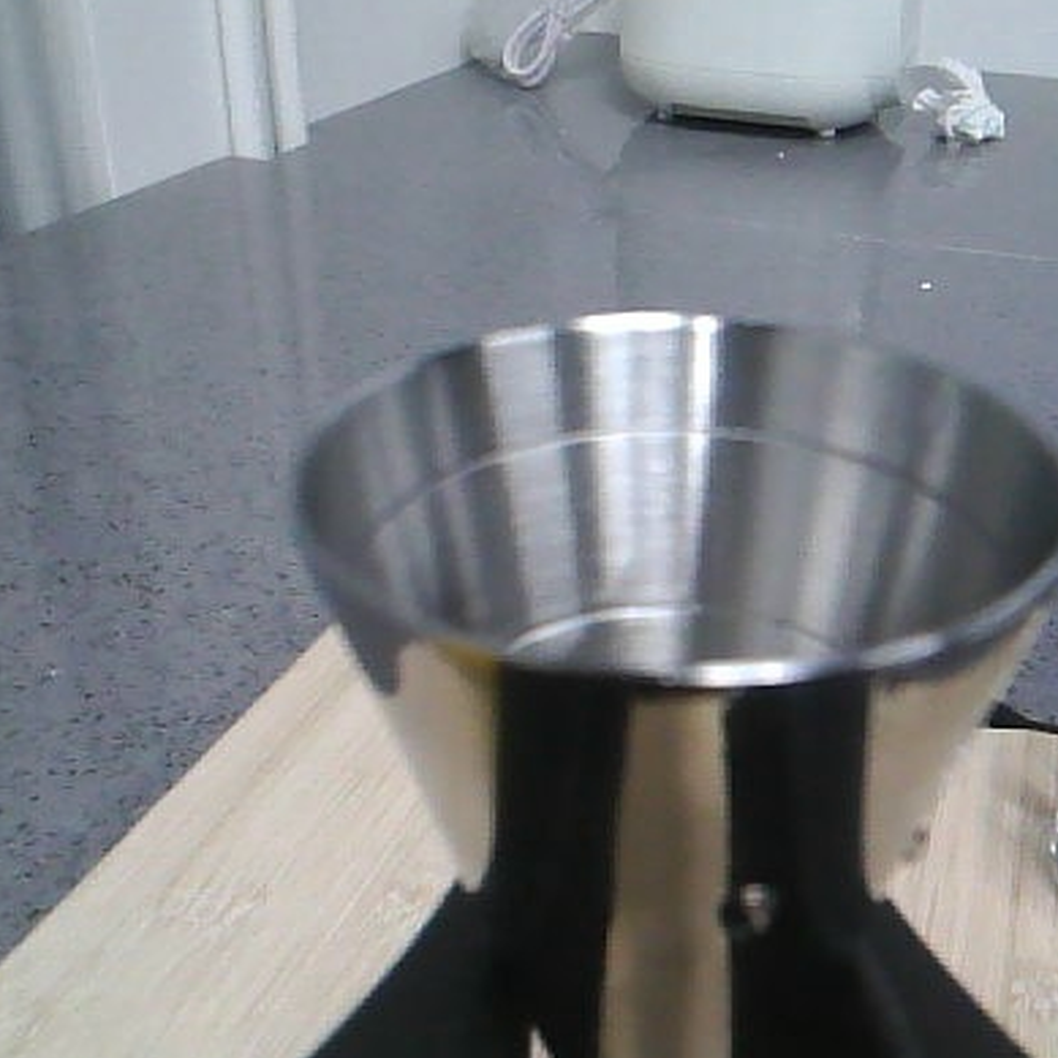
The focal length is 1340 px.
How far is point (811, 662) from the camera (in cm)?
6.4
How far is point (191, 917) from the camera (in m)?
0.259
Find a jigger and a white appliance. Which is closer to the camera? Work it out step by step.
Jigger: pixel (686, 760), depth ≈ 6.7 cm
White appliance: pixel (768, 39), depth ≈ 92.9 cm
Compare the depths: 6.7 < 92.9
Closer: jigger
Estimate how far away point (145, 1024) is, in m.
0.236
